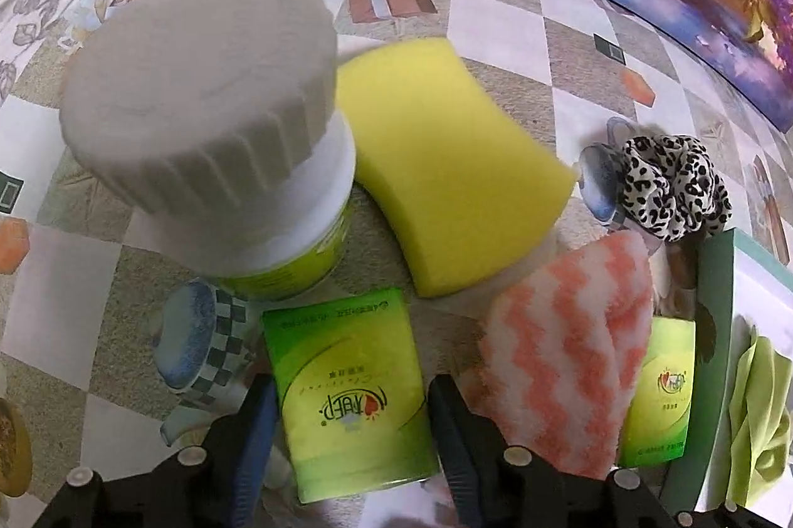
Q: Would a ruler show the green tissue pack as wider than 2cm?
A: Yes
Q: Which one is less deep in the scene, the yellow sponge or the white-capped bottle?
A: The white-capped bottle
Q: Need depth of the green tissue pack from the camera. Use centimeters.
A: About 11.2cm
